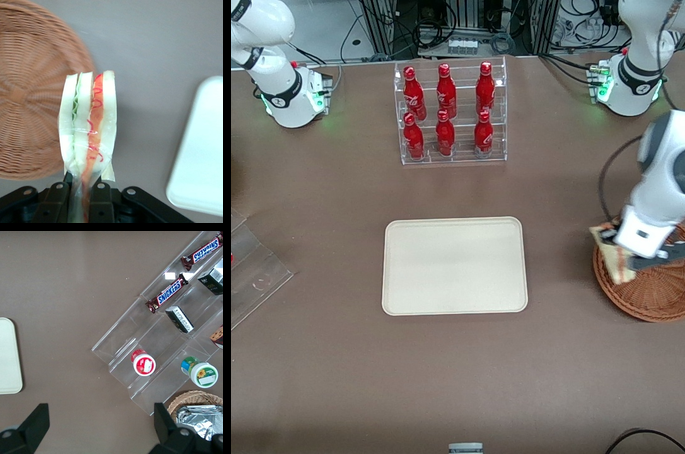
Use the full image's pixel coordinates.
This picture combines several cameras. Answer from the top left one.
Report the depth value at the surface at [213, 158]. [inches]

14.4 inches.

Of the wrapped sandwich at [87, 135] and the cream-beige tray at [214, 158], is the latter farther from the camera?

Yep.

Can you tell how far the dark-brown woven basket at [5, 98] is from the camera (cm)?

32.1 centimetres.

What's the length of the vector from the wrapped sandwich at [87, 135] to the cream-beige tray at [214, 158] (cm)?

32.3 centimetres.

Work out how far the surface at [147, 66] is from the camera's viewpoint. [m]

0.329 metres.

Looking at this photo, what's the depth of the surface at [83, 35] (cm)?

31.4 centimetres.

